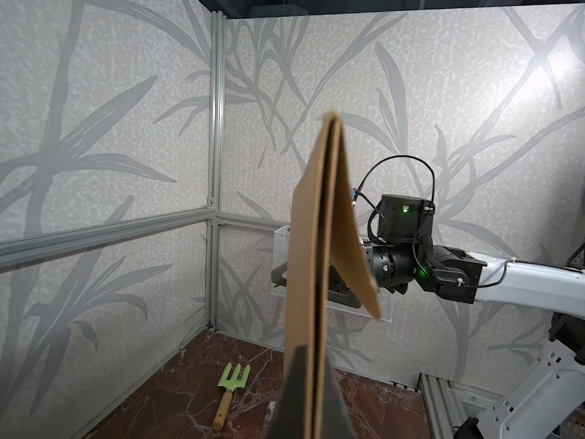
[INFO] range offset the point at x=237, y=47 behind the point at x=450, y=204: 0.136m.
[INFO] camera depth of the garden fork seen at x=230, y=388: 0.639m.
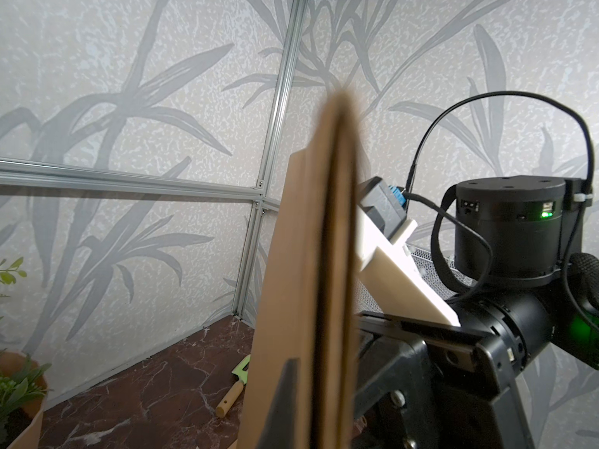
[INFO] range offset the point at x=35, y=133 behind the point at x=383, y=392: 0.261m.
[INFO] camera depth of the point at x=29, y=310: 0.434m.
